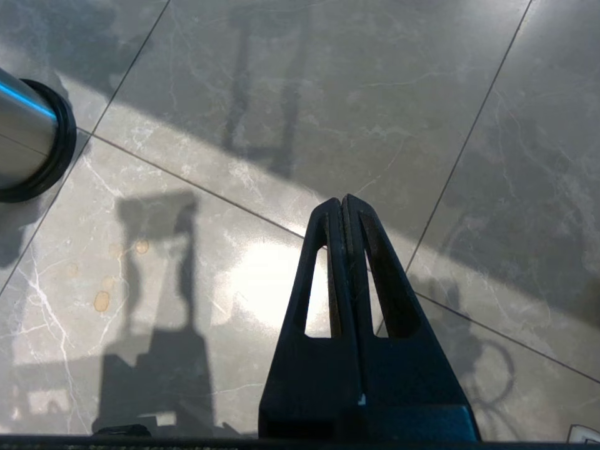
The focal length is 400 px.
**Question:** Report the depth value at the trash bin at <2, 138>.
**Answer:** It's about 592 mm away.

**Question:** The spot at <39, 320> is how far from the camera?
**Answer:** It's roughly 669 mm from the lens.

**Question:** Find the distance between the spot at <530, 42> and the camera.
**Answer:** 659 mm from the camera.

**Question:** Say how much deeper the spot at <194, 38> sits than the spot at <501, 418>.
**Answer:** It's 138 mm farther away.

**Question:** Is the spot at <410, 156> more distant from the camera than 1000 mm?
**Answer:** no

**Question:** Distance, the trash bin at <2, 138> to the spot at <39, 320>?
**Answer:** I'd say 297 mm.

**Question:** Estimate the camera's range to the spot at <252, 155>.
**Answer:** I'd estimate 677 mm.

